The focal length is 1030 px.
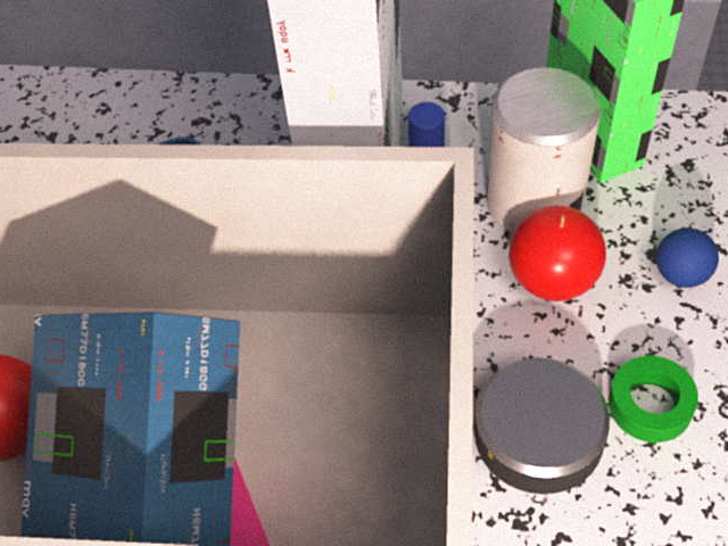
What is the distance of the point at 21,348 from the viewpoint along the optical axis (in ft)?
2.453

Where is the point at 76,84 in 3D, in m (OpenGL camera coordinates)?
(-0.253, 0.166, -0.907)

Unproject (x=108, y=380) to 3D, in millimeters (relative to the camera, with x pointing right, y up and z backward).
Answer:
(-138, -58, -556)

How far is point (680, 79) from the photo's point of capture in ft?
3.673

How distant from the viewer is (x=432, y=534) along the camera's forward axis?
25.62 inches

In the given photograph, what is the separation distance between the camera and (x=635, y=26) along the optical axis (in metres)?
0.680

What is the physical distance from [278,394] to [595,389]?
214mm

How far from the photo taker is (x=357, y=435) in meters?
0.693

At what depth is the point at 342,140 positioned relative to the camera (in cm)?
64.7

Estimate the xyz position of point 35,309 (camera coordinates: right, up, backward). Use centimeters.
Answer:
(-24.4, -2.7, -76.7)

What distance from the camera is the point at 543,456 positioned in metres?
0.642

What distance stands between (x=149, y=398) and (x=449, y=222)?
0.740 ft

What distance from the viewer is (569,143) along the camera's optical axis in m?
0.696

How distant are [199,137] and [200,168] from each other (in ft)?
0.799

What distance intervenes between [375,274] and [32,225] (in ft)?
0.762

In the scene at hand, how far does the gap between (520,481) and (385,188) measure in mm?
203

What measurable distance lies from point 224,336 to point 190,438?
0.061 m

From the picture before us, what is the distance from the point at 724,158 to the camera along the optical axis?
81.6 cm
